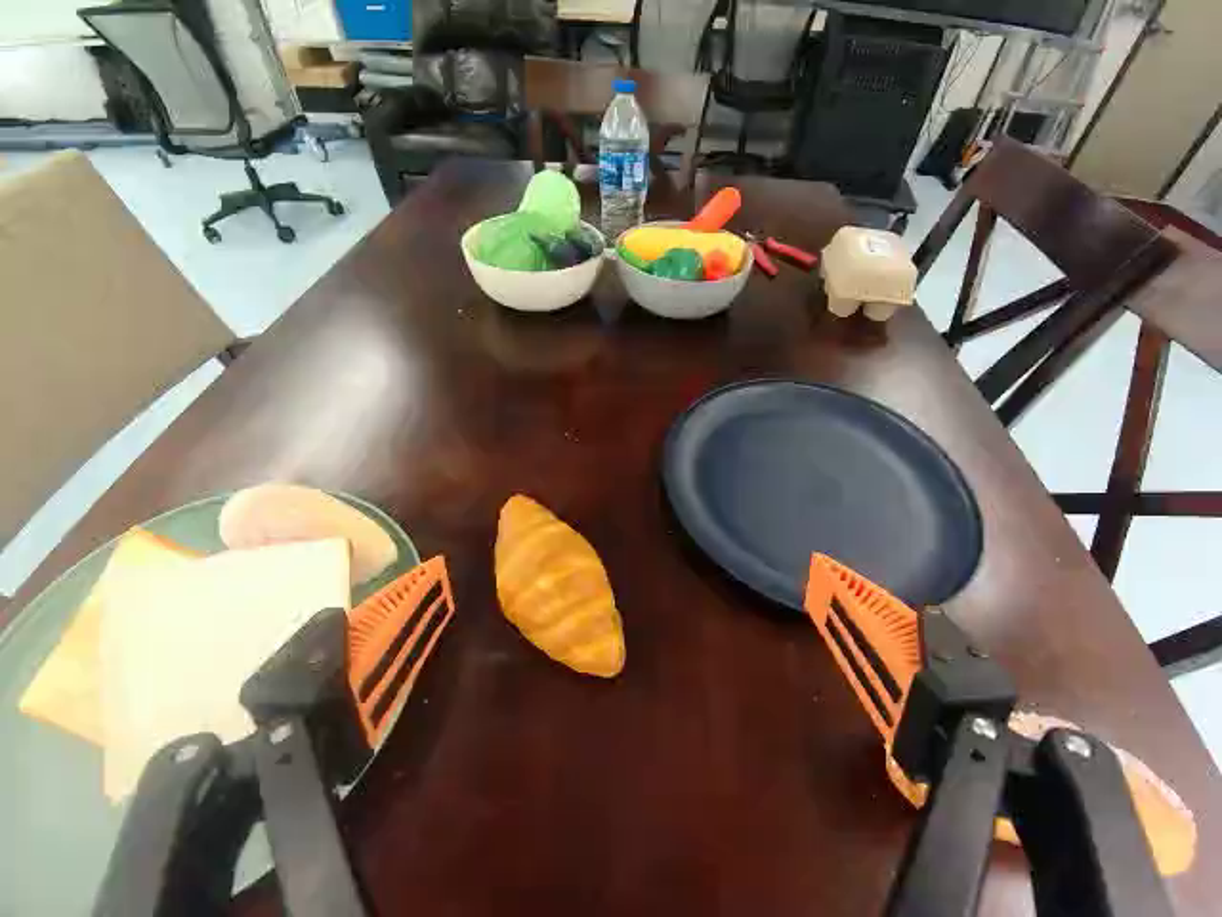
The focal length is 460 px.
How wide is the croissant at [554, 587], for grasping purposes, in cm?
My estimate is 6.4 centimetres.
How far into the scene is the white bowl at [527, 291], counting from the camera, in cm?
That's 50.6 centimetres.
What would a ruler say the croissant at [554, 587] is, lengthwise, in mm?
I'd say 113 millimetres.
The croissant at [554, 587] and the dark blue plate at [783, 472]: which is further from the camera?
The farther one is the dark blue plate.
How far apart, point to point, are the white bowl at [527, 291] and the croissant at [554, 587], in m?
About 0.365 metres, straight-line.
